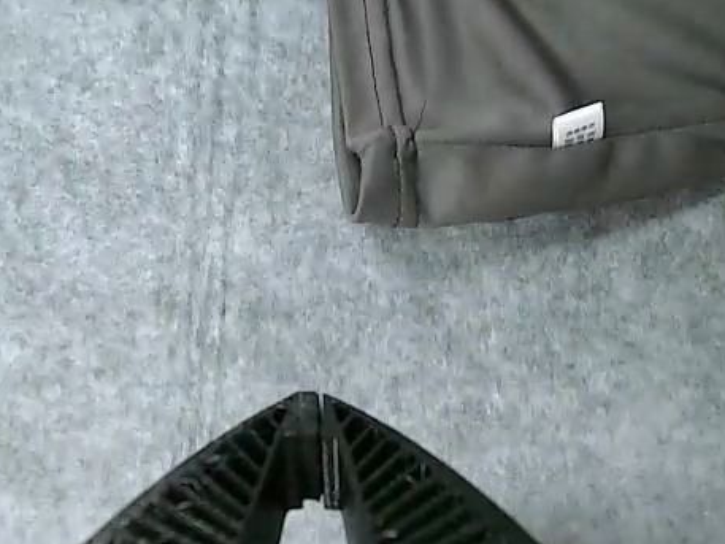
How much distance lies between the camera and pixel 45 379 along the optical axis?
250mm

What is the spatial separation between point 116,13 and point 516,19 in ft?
0.428

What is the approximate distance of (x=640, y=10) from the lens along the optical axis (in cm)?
22.7

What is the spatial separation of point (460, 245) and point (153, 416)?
121 mm

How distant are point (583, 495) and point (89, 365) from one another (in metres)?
0.173

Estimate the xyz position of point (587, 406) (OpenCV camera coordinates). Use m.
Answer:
(0.073, 0.044, 0.235)

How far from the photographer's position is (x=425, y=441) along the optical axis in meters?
0.240

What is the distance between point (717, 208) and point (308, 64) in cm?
13.7

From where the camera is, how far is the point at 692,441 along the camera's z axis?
0.232 meters

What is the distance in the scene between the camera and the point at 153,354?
0.246 metres

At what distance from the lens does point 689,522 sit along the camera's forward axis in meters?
0.233

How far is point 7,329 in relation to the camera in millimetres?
250

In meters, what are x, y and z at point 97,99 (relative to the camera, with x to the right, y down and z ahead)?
(-0.089, -0.058, 0.244)

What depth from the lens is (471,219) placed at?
23.0cm

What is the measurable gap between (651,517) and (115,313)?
19.1cm

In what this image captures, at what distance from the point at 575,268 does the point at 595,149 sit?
0.038m

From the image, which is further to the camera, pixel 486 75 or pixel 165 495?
pixel 486 75

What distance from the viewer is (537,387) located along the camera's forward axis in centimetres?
23.7

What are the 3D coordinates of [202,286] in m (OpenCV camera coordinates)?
(-0.055, 0.005, 0.244)

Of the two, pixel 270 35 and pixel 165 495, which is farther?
pixel 270 35

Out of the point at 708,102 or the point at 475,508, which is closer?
the point at 475,508
